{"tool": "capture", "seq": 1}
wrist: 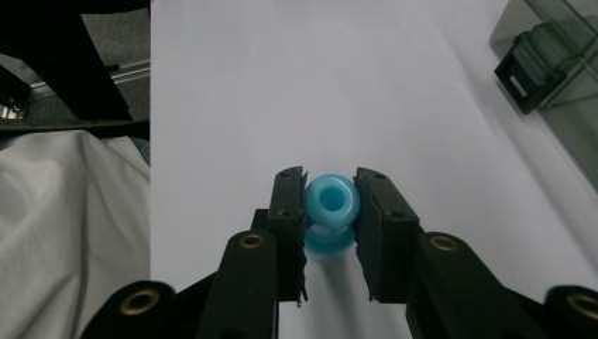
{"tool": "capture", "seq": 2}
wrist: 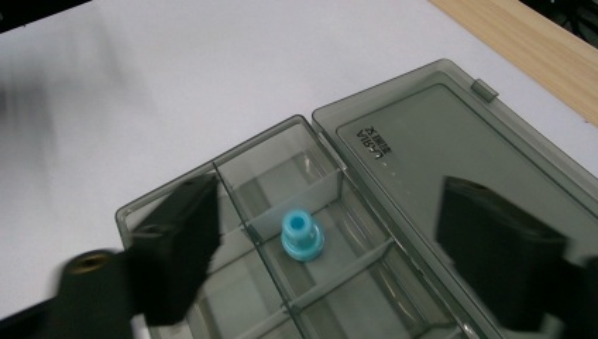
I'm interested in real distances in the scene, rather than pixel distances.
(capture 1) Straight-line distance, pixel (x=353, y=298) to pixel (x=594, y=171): 11.2 centimetres.
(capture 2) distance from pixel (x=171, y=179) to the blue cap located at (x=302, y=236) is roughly 12.6 centimetres
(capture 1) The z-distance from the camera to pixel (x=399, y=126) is 15.1 centimetres.
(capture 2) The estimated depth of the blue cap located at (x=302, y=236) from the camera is 16.7 centimetres.
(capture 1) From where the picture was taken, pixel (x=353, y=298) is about 12.1 centimetres away.
